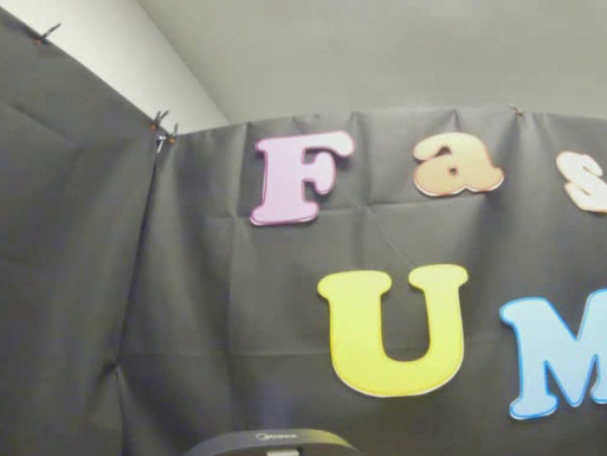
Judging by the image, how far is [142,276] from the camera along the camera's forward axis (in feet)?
3.15

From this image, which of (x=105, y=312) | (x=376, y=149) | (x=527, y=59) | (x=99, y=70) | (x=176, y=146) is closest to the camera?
(x=105, y=312)

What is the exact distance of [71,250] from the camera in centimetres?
79.2

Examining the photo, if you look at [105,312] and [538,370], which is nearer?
[538,370]

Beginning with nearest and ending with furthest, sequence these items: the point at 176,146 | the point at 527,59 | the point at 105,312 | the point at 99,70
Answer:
the point at 105,312, the point at 176,146, the point at 99,70, the point at 527,59

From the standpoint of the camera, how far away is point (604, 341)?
2.023ft

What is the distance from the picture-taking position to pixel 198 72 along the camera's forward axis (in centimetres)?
240.3

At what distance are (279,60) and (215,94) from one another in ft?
1.82

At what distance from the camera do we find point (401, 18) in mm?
1878

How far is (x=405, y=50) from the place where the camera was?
2.06m

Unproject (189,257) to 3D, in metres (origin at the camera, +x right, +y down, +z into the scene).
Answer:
(-0.301, 0.081, 0.967)

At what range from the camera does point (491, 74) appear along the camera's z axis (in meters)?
2.03

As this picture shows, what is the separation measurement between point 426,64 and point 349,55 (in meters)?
0.48

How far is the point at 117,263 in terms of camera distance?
0.93 metres

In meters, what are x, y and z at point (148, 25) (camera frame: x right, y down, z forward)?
(-0.937, -1.437, 1.846)

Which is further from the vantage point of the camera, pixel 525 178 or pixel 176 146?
pixel 176 146

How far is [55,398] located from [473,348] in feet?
2.99

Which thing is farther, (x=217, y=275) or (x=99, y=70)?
(x=99, y=70)

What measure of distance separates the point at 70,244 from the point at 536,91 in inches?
104.21

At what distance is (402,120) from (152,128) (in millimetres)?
830

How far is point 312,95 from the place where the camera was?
247.8cm

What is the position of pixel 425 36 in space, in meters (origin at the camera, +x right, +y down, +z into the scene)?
(0.691, -1.362, 1.946)

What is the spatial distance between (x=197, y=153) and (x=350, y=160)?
49.7 centimetres
